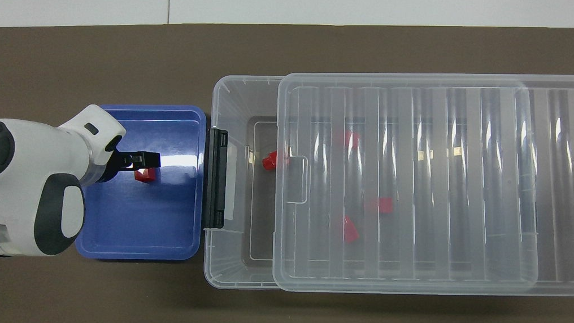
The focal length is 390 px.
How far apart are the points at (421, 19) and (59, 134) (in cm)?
76.8
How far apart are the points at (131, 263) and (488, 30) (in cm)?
95.6
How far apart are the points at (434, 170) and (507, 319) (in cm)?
38.7
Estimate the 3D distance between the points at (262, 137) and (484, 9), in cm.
60.1
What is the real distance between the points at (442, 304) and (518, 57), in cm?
58.5
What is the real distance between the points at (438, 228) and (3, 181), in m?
0.614
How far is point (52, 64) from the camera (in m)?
0.890
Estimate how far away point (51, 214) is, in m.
0.495
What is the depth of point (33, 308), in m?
0.825
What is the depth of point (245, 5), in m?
0.911
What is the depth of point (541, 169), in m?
0.685
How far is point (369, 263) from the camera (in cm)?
66.8
